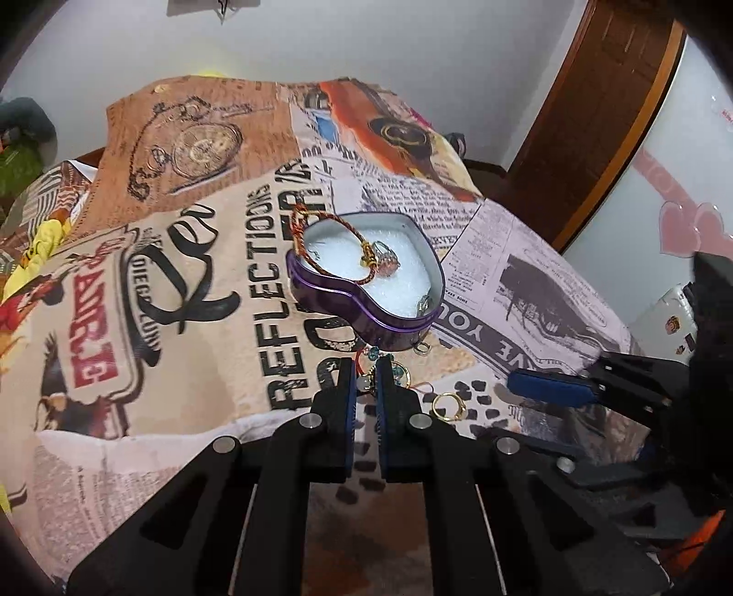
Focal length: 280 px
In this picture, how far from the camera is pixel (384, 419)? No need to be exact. Somewhere near 3 inches.
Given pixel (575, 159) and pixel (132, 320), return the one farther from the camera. The farther one is pixel (575, 159).
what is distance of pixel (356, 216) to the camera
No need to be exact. Looks like 8 inches.
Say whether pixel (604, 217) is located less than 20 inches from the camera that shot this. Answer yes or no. No.
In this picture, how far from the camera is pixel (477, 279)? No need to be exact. I'd estimate 9 inches.
